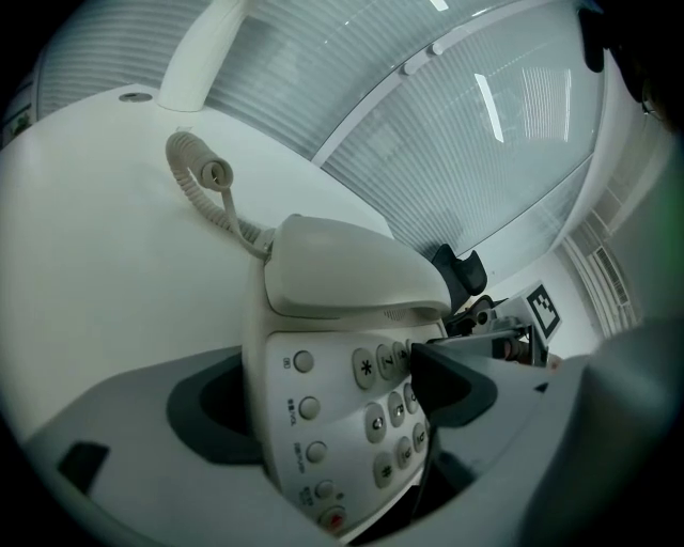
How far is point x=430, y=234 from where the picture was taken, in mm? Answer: The camera sees point x=430, y=234 at a depth of 730 mm.
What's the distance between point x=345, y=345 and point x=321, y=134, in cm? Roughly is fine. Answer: distance from point x=345, y=345 to point x=321, y=134 is roughly 45 cm
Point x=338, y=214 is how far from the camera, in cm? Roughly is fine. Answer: From the lens, point x=338, y=214 is about 31 cm away.
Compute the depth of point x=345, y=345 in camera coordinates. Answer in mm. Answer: Point x=345, y=345 is at a depth of 91 mm.
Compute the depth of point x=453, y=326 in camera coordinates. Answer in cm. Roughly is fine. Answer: From the lens, point x=453, y=326 is about 109 cm away.
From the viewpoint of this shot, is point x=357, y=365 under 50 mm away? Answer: No.
